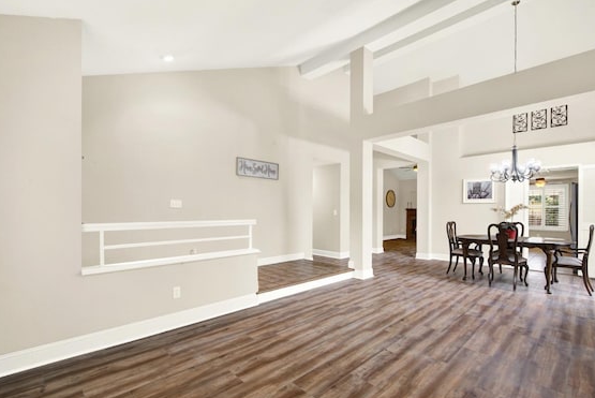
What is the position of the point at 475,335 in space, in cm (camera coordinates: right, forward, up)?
(183, 268, -140)

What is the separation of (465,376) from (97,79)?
526cm

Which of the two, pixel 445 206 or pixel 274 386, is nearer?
pixel 274 386

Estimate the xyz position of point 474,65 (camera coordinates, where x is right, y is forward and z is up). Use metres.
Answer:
(3.85, 5.95, 2.87)

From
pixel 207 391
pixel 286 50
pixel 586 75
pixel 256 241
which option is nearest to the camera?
pixel 207 391

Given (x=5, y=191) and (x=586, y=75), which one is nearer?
(x=5, y=191)

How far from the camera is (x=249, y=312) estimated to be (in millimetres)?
3401

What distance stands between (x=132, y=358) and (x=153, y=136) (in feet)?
10.1

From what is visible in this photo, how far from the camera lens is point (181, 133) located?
180 inches

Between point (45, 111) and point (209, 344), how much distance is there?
2.43 m

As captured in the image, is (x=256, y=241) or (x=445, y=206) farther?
(x=445, y=206)

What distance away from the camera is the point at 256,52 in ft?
13.9

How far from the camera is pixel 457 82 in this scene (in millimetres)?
6653

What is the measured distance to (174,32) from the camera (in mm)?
3021

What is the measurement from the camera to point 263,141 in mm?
5567

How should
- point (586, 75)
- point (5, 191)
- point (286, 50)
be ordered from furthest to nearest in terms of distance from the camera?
1. point (286, 50)
2. point (586, 75)
3. point (5, 191)

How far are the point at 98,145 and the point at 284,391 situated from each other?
384 centimetres

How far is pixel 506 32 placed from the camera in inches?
184

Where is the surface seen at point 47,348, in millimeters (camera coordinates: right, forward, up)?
(-2055, 2372, -1238)

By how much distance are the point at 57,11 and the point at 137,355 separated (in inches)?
114

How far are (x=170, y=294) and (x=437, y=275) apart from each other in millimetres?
4700

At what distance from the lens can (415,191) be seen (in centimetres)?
1190

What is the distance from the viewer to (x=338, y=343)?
255 centimetres
